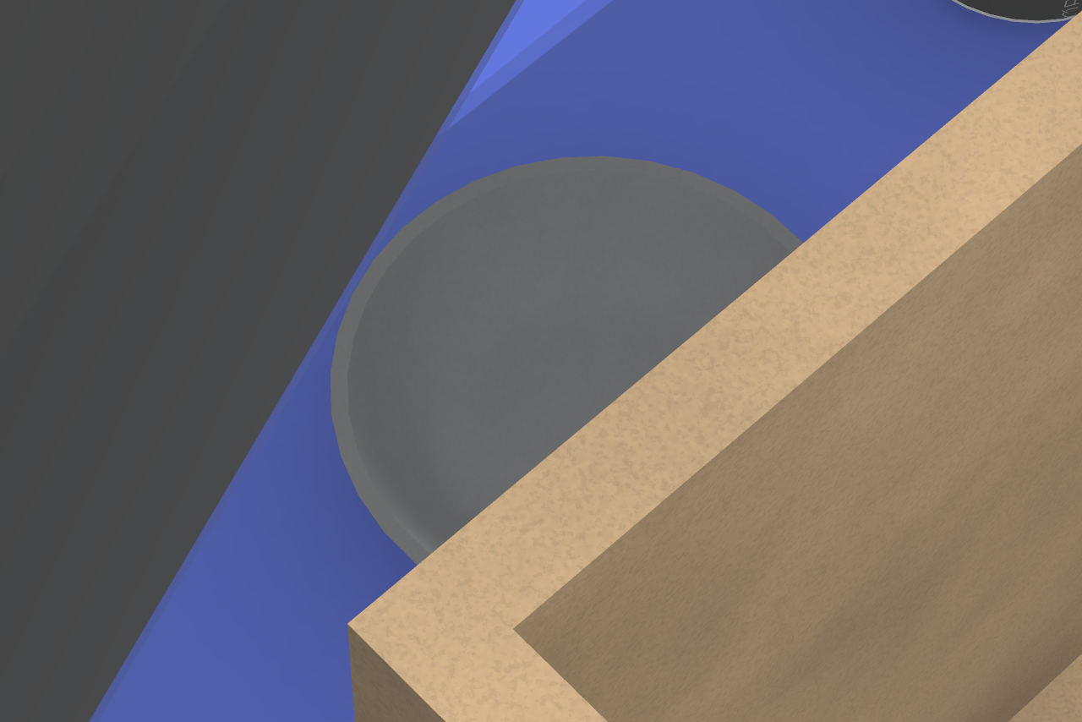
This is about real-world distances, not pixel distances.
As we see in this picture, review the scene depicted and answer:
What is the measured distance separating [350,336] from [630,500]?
9.52 inches

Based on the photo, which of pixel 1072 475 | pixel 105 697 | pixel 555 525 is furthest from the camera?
pixel 105 697

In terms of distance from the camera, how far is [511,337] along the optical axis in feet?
2.15

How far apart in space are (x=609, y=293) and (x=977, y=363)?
210 mm

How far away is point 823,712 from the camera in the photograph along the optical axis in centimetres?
52.0

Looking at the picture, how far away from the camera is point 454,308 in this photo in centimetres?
65.3

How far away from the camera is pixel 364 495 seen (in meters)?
0.62

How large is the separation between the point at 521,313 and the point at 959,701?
12.1 cm

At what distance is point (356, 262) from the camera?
1377 millimetres

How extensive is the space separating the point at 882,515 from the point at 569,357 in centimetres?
18.9

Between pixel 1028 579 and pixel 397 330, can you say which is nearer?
pixel 1028 579

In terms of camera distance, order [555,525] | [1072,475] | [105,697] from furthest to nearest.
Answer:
[105,697]
[1072,475]
[555,525]

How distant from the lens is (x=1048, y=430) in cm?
50.3

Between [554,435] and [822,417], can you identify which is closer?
[822,417]

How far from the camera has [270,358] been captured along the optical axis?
1320 millimetres

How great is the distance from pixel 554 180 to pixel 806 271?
0.797ft

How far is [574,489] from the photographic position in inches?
15.71

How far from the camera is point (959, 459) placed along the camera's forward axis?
479mm

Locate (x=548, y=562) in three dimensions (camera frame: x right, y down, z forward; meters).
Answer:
(0.001, 0.022, 0.395)

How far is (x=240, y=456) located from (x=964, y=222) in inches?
36.80

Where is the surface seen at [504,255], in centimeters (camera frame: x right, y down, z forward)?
(-0.7, -1.9, 65.6)

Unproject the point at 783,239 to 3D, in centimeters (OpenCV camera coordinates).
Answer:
(4.3, -2.2, 64.6)
